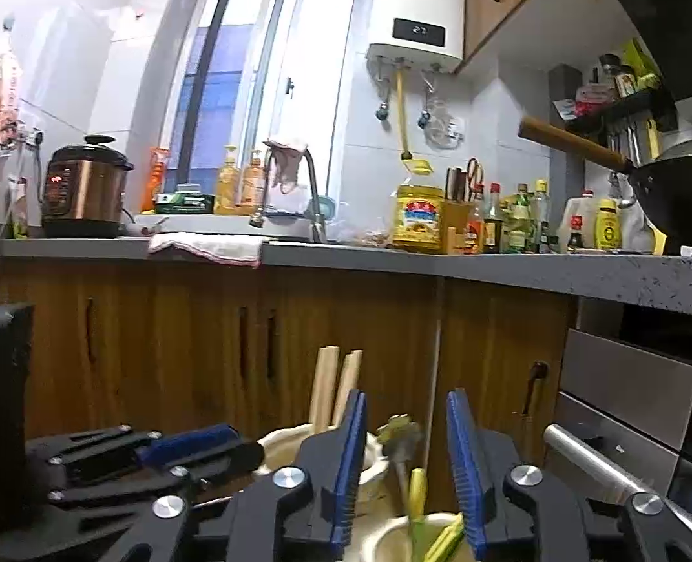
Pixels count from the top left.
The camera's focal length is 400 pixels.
(1) Compute the depth of the spot at (665, 68) in camera coordinates. Give it in m. Use a full sentence.
Solution: Relative to the camera, the spot at (665, 68) sits at a depth of 0.60m.
(2) distance from camera to the spot at (260, 384), in m? Use a full sentence.
Solution: The distance from the camera to the spot at (260, 384) is 0.86m.
(3) Give me the difference in range between the spot at (362, 101) and the spot at (534, 181), the first being farther. Give it in m. Use a full sentence.
Solution: The camera's distance to the spot at (362, 101) is greater than its distance to the spot at (534, 181) by 0.20m.
(4) Can you tell if the spot at (350, 222) is closer to the camera than the spot at (289, 126)? Answer yes or no.
Solution: yes
